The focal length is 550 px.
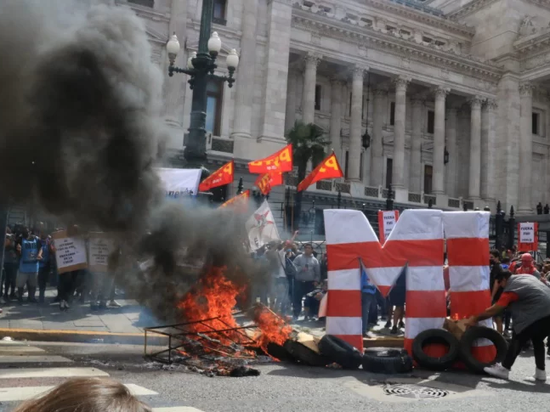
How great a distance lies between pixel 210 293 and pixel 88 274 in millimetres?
4377

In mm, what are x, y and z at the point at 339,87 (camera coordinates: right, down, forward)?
(4333, -7979, 37117)

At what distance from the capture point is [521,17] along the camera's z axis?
3947 cm

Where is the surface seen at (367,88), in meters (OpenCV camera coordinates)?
(6.38, -8.07, 38.05)

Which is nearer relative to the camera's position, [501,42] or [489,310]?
[489,310]

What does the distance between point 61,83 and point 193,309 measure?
352cm

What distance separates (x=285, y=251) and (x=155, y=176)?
412 cm

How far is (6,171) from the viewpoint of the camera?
7542 millimetres

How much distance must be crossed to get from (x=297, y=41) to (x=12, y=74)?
2654 cm

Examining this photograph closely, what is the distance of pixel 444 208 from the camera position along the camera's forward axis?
36.0m

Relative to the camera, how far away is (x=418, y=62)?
118 feet

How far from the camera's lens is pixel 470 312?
7.61m

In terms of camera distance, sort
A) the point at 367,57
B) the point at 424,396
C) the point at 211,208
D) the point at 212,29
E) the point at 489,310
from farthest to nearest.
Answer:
the point at 367,57, the point at 212,29, the point at 211,208, the point at 489,310, the point at 424,396

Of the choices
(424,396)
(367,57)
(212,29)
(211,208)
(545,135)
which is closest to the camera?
(424,396)

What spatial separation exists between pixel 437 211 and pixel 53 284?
995 cm

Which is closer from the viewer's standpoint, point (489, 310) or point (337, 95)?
point (489, 310)

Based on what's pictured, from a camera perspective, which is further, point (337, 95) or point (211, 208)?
point (337, 95)

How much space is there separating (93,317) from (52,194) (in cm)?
319

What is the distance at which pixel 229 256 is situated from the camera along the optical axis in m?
8.18

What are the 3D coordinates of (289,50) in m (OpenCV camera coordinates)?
(0.83, -8.94, 31.85)

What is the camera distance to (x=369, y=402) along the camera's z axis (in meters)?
5.40

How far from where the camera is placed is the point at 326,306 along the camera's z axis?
7.52m

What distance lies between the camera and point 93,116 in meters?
7.78
